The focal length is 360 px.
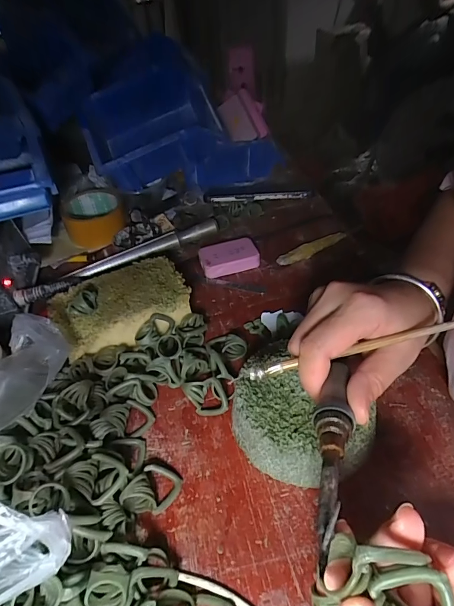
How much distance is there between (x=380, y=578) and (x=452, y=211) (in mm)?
335

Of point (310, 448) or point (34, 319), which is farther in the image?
point (34, 319)

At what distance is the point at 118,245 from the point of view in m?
0.508

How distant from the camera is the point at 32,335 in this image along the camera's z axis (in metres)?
0.288

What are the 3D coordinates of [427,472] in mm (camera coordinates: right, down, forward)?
(145, 122, 263)

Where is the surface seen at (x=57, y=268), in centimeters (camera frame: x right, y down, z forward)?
(-22.4, -4.6, 48.0)

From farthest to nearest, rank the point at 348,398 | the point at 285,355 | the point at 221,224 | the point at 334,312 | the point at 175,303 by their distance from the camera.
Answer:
the point at 221,224, the point at 175,303, the point at 285,355, the point at 334,312, the point at 348,398

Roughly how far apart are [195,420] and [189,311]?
0.113 m

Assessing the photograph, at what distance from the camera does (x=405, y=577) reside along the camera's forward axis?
0.139 metres

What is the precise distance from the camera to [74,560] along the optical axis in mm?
222

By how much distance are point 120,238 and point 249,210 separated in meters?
0.189

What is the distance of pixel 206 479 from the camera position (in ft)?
0.894

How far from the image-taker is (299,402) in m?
0.262

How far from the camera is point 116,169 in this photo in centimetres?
46.1

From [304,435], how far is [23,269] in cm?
35.2

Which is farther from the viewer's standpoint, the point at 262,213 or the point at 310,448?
the point at 262,213

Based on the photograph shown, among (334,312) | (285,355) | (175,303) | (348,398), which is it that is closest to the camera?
(348,398)

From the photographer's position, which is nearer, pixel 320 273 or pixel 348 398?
pixel 348 398

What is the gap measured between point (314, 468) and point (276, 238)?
330 millimetres

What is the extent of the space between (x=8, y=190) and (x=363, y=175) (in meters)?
2.308

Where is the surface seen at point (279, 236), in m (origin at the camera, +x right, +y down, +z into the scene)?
(0.073, -0.092, 0.509)

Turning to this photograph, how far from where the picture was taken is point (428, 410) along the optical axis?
0.298 m

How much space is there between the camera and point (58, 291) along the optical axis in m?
0.398
